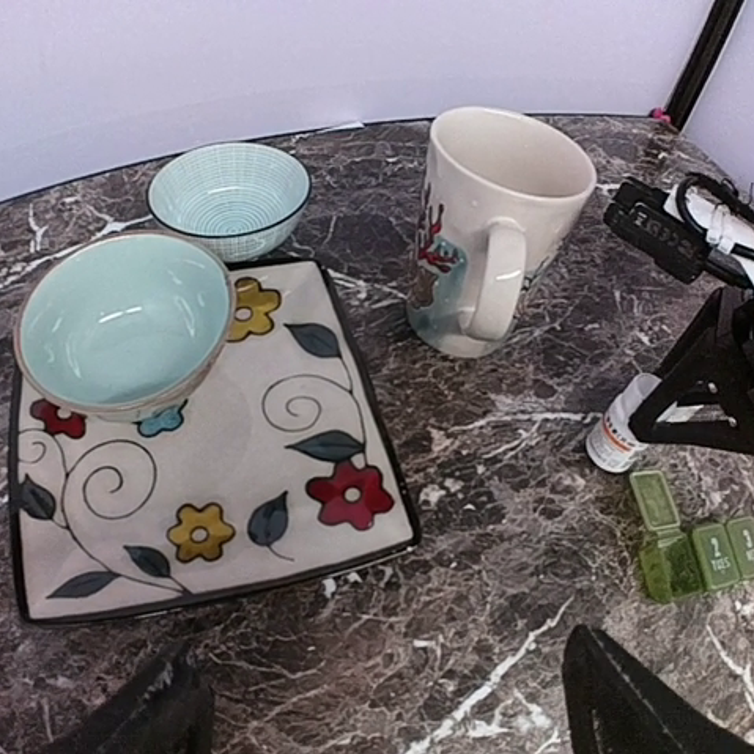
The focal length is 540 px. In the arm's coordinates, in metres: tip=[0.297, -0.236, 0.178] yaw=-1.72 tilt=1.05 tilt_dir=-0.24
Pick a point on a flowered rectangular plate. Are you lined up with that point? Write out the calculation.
Flowered rectangular plate: pixel (262, 484)
Spot straight below the gripper: (335, 698)
Error right in the image ~ -0.043 m
Error up in the image ~ 0.108 m
Image right, in the arm's axes = (cos(yaw), sin(yaw)) = (cos(-1.72), sin(-1.72)) = (-0.149, -0.989)
Image up, in the arm's axes = (-sin(yaw), cos(yaw)) = (0.989, -0.149)
Move = error right * image right + error up * image up = -0.043 * (-0.149, -0.989) + 0.108 * (0.989, -0.149) = (0.113, 0.026) m
Target = tip + move = (0.297, -0.236) + (0.113, 0.026) = (0.410, -0.210) m
Length of the move = sqrt(0.113**2 + 0.026**2) = 0.116 m
Lined up (within 0.02 m)? 0.116 >= 0.02, so no
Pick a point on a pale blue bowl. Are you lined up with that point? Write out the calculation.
Pale blue bowl: pixel (235, 197)
Spot straight below the gripper: (335, 698)
Error right in the image ~ -0.088 m
Error up in the image ~ 0.317 m
Image right, in the arm's axes = (cos(yaw), sin(yaw)) = (cos(-1.72), sin(-1.72)) = (-0.149, -0.989)
Image up, in the arm's axes = (-sin(yaw), cos(yaw)) = (0.989, -0.149)
Move = error right * image right + error up * image up = -0.088 * (-0.149, -0.989) + 0.317 * (0.989, -0.149) = (0.327, 0.040) m
Target = tip + move = (0.297, -0.236) + (0.327, 0.040) = (0.624, -0.196) m
Length of the move = sqrt(0.327**2 + 0.040**2) = 0.329 m
Lined up (within 0.02 m)? 0.329 >= 0.02, so no
